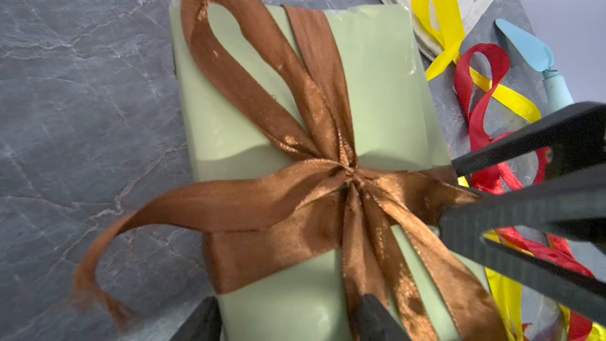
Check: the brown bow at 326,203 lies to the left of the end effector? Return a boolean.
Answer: False
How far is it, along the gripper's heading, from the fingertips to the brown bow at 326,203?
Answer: 1.7 centimetres
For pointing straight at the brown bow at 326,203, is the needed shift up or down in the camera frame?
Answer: Up
